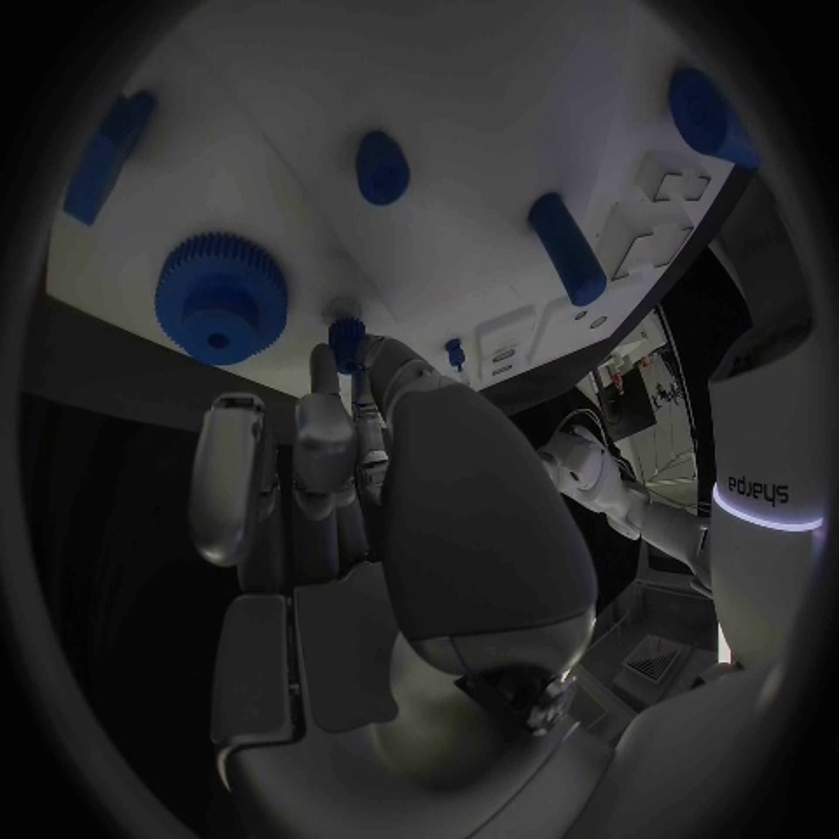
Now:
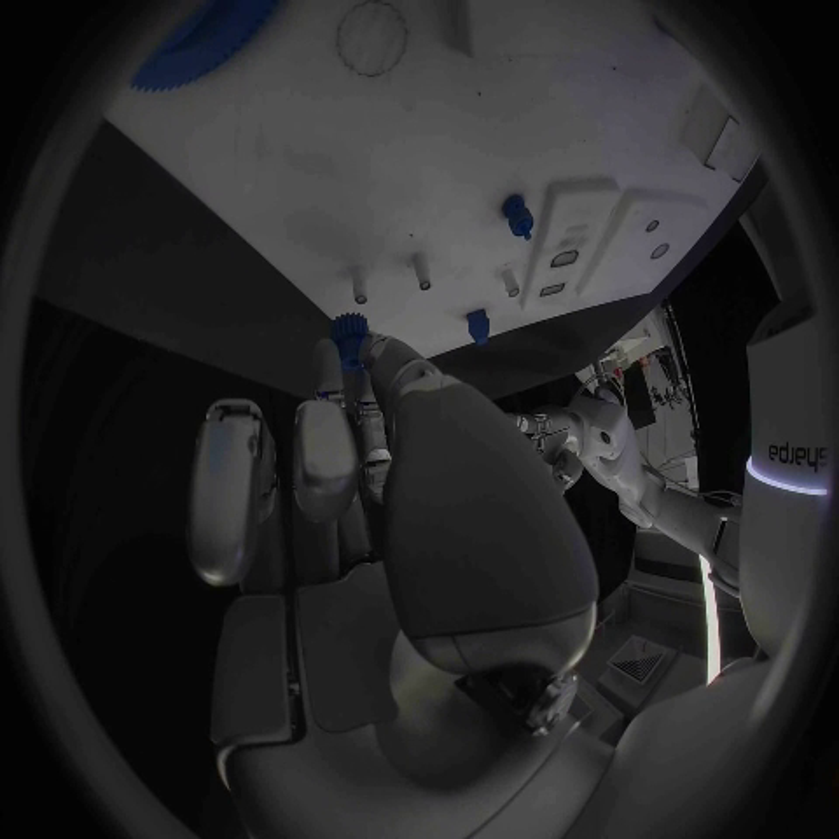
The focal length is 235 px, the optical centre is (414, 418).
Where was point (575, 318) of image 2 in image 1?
[540, 369]
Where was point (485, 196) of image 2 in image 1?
[429, 346]
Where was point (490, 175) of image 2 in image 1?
[429, 337]
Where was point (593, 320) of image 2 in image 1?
[559, 365]
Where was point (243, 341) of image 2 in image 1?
[278, 428]
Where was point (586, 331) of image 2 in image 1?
[555, 372]
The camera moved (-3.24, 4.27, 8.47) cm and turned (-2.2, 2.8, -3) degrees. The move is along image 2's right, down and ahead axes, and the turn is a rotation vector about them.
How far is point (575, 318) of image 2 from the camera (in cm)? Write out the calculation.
In image 1: (540, 369)
Lens distortion: too large to triangulate
Depth by eye ~ 26.6 cm
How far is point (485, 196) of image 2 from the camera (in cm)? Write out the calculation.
In image 1: (429, 346)
Lens distortion: too large to triangulate
Depth by eye ~ 10.3 cm
